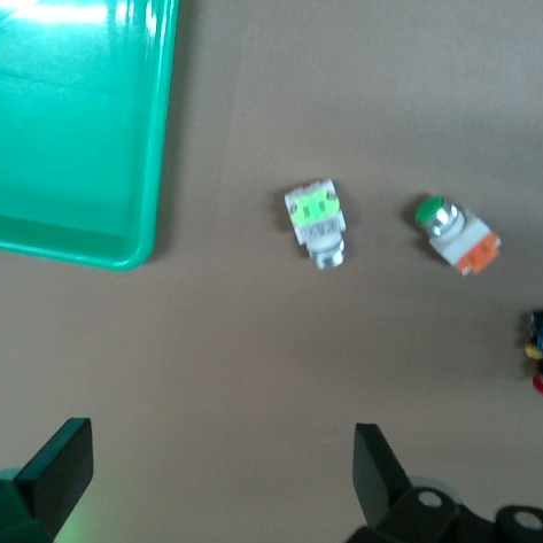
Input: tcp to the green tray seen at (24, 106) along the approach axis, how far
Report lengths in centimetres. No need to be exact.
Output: 17 cm in the pointing direction.
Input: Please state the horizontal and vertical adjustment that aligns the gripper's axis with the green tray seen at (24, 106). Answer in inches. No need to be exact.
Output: It's 6 in to the left and 7 in up in the gripper's frame.
